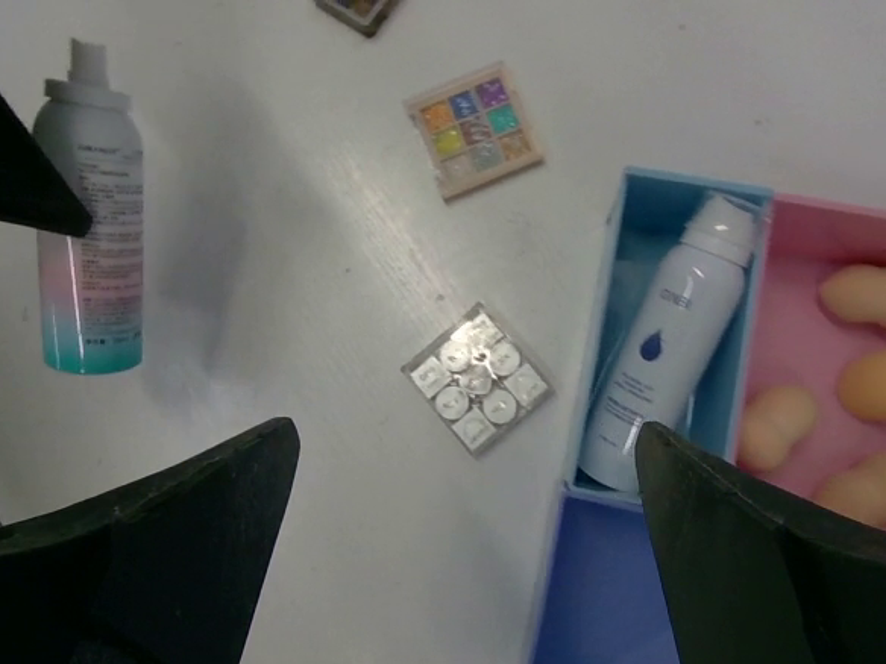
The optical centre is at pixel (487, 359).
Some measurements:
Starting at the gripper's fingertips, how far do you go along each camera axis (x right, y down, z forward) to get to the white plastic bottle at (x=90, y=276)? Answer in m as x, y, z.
-0.186, -0.059, 0.136
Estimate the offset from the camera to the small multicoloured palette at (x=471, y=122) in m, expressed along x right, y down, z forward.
-0.010, -0.154, 0.385
